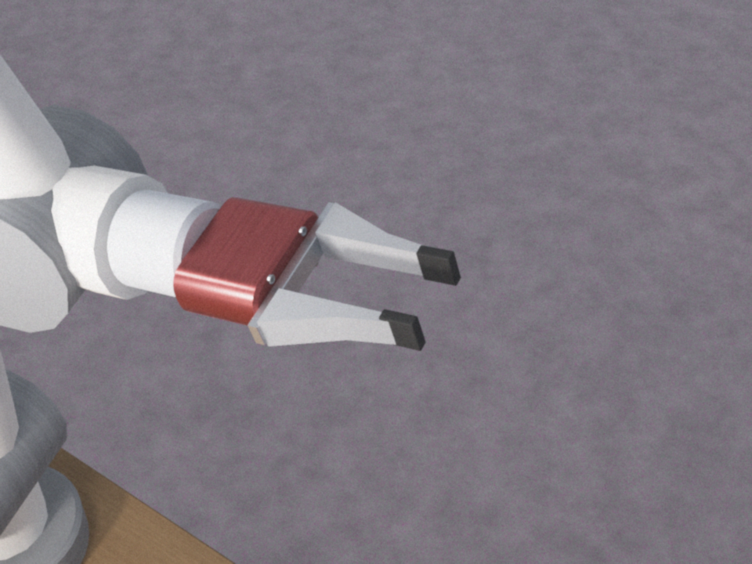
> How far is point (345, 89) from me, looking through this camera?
2.98 metres
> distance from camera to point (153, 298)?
2.45 metres
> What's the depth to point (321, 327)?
0.57 metres
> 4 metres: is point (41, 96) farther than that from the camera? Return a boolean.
false
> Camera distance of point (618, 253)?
2.51 metres
